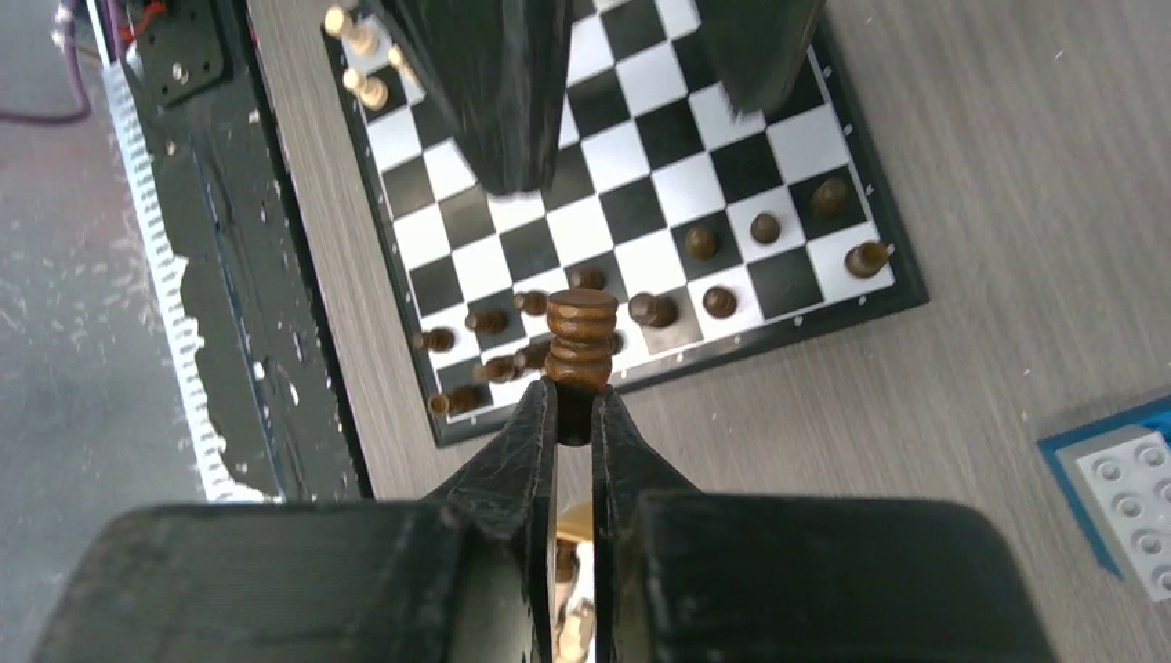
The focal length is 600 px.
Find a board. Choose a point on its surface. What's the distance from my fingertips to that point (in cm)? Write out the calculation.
Where the fingertips would meet: at (576, 401), depth: about 14.9 cm
Board: at (673, 165), depth: about 32.0 cm
Forward = object depth - fingertip depth = 32.0 - 14.9 = 17.1 cm
Right of the fingertips: about 4.8 cm
Down from the fingertips: about -10.7 cm
Straight-line distance = sqrt(forward^2 + right^2 + down^2) = sqrt(17.1^2 + 4.8^2 + (-10.7)^2) = 20.7 cm
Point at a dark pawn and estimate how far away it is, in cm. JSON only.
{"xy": [652, 310], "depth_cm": 31.3}
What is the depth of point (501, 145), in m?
0.088
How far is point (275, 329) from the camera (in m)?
0.412
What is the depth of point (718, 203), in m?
0.314
